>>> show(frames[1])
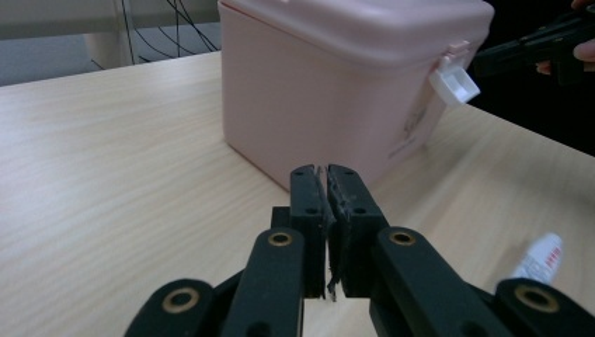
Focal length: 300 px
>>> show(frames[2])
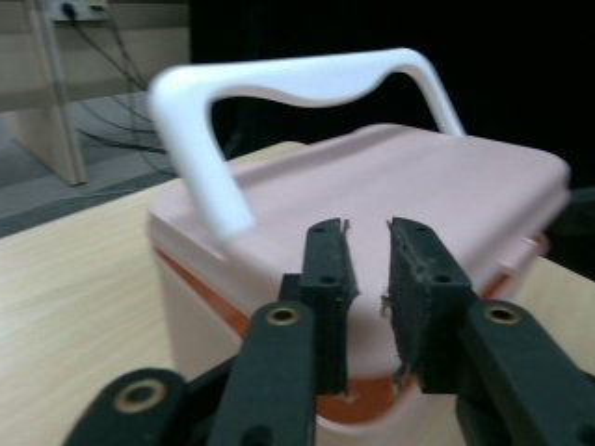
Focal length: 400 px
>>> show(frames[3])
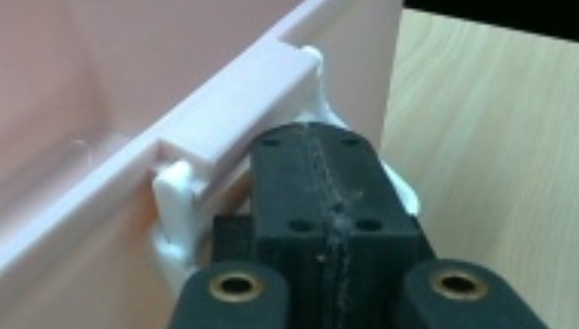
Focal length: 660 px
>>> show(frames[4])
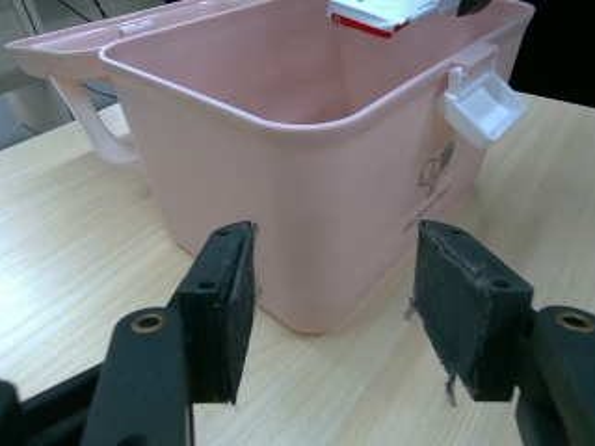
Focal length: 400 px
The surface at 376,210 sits 18.7 centimeters from the camera.
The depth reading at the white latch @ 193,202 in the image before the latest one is 7.9 centimeters.
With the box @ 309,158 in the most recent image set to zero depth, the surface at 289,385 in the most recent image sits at 5.5 centimeters.
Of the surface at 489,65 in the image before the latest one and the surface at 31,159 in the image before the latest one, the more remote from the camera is the surface at 489,65 in the image before the latest one.
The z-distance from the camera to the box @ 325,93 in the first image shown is 18.7 centimeters.
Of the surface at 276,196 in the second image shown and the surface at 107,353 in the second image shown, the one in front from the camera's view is the surface at 276,196 in the second image shown.
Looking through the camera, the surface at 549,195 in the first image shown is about 32.1 centimeters away.
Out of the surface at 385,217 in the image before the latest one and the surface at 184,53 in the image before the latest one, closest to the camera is the surface at 385,217 in the image before the latest one.
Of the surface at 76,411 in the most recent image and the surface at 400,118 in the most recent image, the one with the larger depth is the surface at 400,118 in the most recent image.
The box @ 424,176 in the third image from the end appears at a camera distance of 20.9 centimeters.
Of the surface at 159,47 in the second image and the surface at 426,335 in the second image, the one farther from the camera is the surface at 159,47 in the second image.
